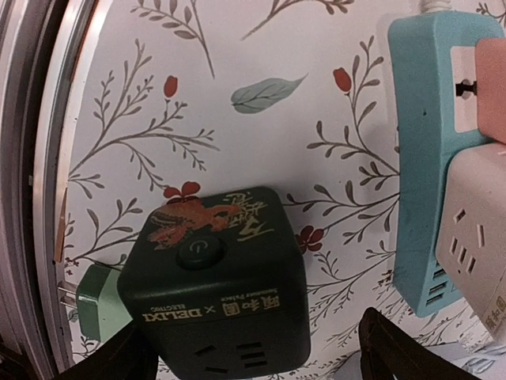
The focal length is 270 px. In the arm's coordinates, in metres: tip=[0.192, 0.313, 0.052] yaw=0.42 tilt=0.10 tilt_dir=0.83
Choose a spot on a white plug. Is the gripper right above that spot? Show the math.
White plug: pixel (471, 241)
Spot straight below the gripper: (257, 327)
Gap right in the picture ≈ 0.077 m
Gap up in the picture ≈ 0.037 m
Picture right, in the arm's axes = (cos(yaw), sin(yaw)) = (cos(0.42), sin(0.42)) = (0.913, 0.408)
Picture up, in the arm's axes = (-sin(yaw), cos(yaw)) = (-0.408, 0.913)
Move = gap right × picture right + gap up × picture up = 0.077 × (0.913, 0.408) + 0.037 × (-0.408, 0.913) = (0.055, 0.065) m
Target = tip + move = (0.192, 0.313) + (0.055, 0.065) = (0.247, 0.378) m
Distance to move = √(0.055² + 0.065²) = 0.085 m
Lined up (within 0.02 m)? 0.085 ≥ 0.02, so no
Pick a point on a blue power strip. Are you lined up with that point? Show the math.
Blue power strip: pixel (422, 39)
Spot straight below the gripper: (257, 327)
Gap right in the picture ≈ 0.065 m
Gap up in the picture ≈ 0.104 m
Picture right, in the arm's axes = (cos(yaw), sin(yaw)) = (cos(0.42), sin(0.42)) = (0.913, 0.408)
Picture up, in the arm's axes = (-sin(yaw), cos(yaw)) = (-0.408, 0.913)
Move = gap right × picture right + gap up × picture up = 0.065 × (0.913, 0.408) + 0.104 × (-0.408, 0.913) = (0.017, 0.121) m
Target = tip + move = (0.192, 0.313) + (0.017, 0.121) = (0.209, 0.434) m
Distance to move = √(0.017² + 0.121²) = 0.122 m
Lined up (within 0.02 m)? 0.122 ≥ 0.02, so no
